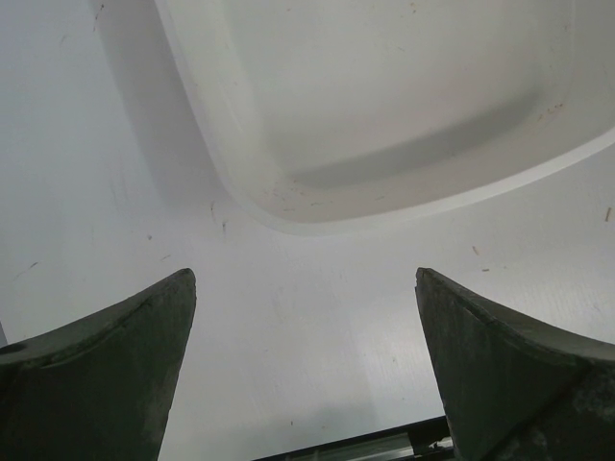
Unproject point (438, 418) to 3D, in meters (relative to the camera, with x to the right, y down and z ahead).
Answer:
(0.109, 0.159, 0.314)

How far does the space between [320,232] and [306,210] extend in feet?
0.146

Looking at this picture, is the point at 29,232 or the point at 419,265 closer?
the point at 419,265

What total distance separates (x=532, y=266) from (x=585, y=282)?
0.143 feet

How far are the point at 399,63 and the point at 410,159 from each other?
0.076 metres

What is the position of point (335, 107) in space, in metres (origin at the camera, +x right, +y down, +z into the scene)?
(0.020, -0.100, 0.300)

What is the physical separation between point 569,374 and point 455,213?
0.825 ft

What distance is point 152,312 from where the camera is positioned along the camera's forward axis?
0.357ft

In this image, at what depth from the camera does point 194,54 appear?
243 mm

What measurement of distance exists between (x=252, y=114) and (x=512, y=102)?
20.6cm

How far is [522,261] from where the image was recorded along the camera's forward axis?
29.8cm

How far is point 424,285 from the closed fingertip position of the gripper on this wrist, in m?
0.046

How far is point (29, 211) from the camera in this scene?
327 mm

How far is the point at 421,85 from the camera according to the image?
0.294 m

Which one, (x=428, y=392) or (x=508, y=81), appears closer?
(x=508, y=81)

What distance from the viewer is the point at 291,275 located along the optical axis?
0.313 metres

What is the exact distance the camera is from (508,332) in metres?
0.083

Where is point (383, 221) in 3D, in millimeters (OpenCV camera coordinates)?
(45, -6, 227)

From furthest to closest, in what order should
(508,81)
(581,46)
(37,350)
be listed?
(508,81) → (581,46) → (37,350)

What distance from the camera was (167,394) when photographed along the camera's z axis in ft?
0.393

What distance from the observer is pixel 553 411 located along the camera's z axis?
66 mm

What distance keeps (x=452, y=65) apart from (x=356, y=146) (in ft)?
0.318

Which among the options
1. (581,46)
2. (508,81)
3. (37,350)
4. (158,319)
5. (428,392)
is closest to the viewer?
(37,350)

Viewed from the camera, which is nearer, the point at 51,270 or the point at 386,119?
the point at 386,119

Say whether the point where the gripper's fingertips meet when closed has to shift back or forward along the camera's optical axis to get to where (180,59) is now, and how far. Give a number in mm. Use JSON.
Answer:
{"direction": "forward", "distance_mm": 79}

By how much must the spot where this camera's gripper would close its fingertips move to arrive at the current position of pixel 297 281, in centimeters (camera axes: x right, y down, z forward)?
(-0.9, 2.4, 16.4)

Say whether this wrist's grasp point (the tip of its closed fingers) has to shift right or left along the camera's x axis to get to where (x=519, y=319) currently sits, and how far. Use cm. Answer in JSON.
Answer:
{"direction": "right", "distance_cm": 5.4}
